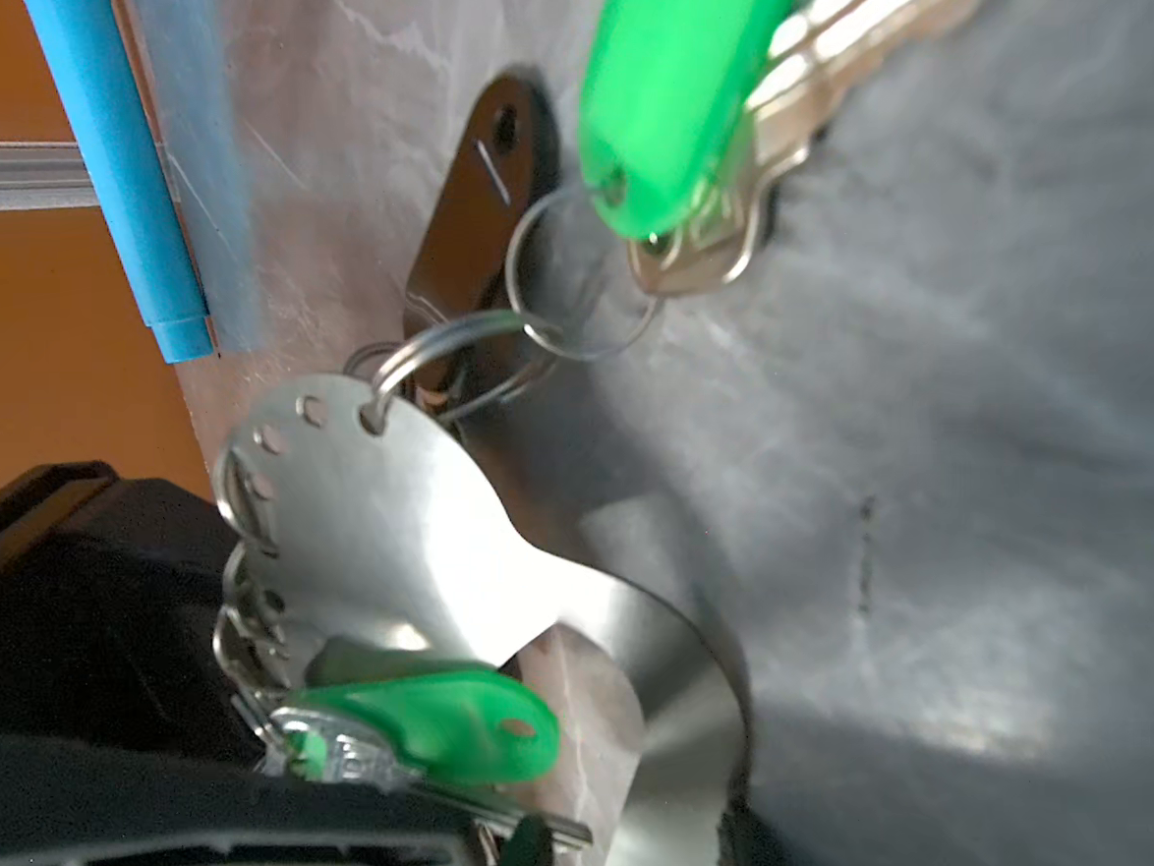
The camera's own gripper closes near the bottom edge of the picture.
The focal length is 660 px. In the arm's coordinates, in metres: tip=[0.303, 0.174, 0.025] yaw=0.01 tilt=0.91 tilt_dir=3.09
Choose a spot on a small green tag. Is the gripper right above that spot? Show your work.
Small green tag: pixel (439, 721)
Spot straight below the gripper: (663, 820)
Gap right in the image ≈ -0.025 m
Gap up in the image ≈ 0.012 m
Image right, in the arm's axes = (cos(yaw), sin(yaw)) = (cos(0.01), sin(0.01)) = (1.000, 0.010)
Image up, in the arm's axes = (-sin(yaw), cos(yaw)) = (-0.010, 1.000)
Move = gap right × image right + gap up × image up = -0.025 × (1.000, 0.010) + 0.012 × (-0.010, 1.000) = (-0.025, 0.012) m
Goal = tip + move = (0.303, 0.174) + (-0.025, 0.012) = (0.278, 0.186) m
Distance to move = √((-0.025)² + 0.012²) = 0.028 m
Lined up (within 0.02 m)? 0.028 ≥ 0.02, so no
